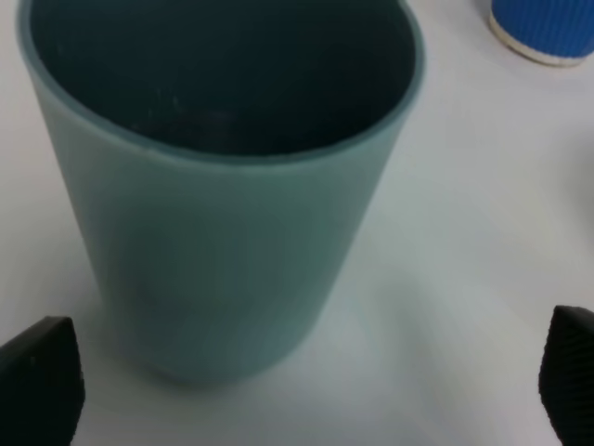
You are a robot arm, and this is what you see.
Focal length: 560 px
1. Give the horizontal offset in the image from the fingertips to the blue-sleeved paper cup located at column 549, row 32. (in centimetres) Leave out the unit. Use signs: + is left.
-12
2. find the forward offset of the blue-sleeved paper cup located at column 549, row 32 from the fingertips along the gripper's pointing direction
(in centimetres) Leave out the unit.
20
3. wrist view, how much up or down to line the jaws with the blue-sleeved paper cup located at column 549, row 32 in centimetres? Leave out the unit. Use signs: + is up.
+6
